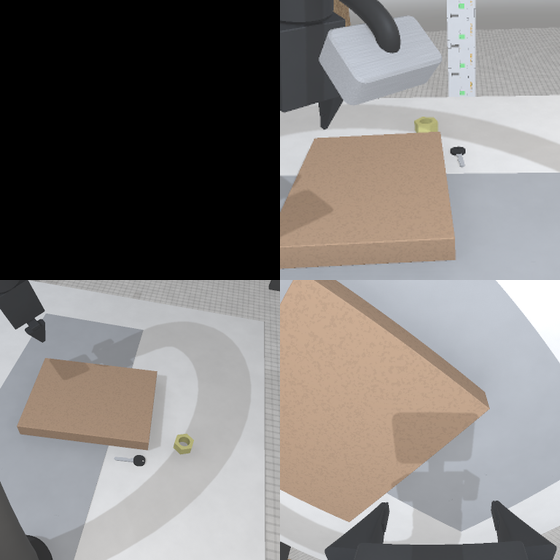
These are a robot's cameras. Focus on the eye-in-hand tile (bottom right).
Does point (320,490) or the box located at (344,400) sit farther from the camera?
point (320,490)
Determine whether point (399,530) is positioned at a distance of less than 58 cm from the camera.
yes
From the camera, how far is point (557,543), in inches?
82 in
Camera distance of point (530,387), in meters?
0.24 m
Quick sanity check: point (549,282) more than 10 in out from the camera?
no
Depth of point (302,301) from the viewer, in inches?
7 in
